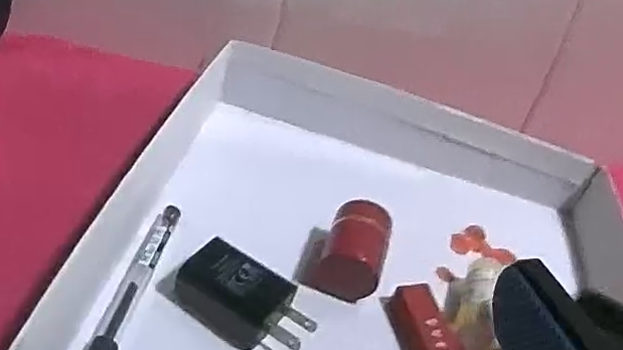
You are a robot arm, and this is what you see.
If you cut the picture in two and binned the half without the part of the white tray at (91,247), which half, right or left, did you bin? right
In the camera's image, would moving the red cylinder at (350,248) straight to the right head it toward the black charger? no
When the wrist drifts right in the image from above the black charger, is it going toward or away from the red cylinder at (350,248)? toward
